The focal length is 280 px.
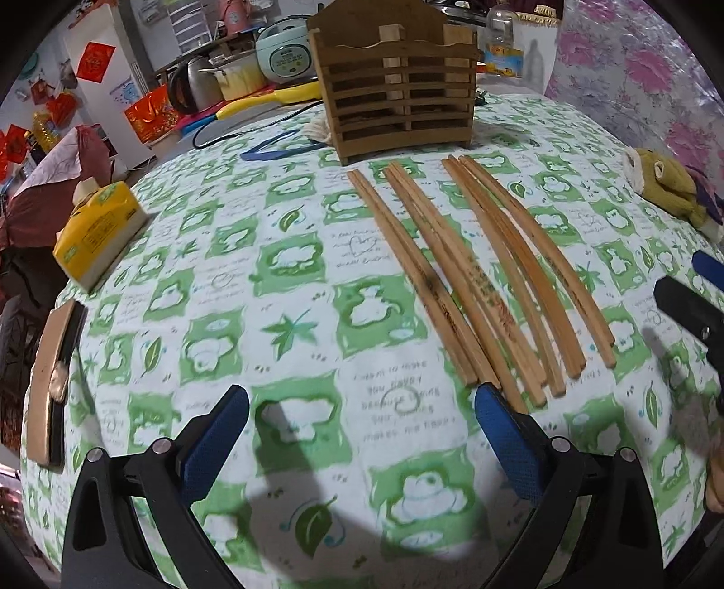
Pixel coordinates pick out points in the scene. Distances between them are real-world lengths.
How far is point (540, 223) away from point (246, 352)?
0.696ft

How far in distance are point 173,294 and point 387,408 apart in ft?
0.54

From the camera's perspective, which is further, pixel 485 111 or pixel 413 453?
pixel 485 111

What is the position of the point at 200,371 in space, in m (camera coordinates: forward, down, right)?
(0.131, 0.034, -0.089)

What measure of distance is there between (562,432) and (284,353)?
0.460 feet

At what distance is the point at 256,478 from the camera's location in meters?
0.10

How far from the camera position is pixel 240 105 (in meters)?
0.43

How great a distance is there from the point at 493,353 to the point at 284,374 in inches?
3.92

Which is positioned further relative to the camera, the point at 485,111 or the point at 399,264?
the point at 485,111

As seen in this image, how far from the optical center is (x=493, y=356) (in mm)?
119

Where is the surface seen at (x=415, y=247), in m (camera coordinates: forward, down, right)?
(0.164, -0.037, 0.032)

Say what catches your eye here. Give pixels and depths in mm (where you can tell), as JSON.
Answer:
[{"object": "phone", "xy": [54, 385]}, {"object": "slatted wooden utensil holder", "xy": [398, 86], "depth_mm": 184}, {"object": "yellow tissue pack", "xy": [97, 231]}]

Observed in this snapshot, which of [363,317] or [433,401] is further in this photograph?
[363,317]

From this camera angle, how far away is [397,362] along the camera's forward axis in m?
0.12

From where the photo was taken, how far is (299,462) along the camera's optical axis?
103 millimetres

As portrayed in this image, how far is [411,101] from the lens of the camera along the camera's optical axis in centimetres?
19.8

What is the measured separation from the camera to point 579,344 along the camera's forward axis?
0.12 m

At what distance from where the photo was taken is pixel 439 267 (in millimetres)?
154
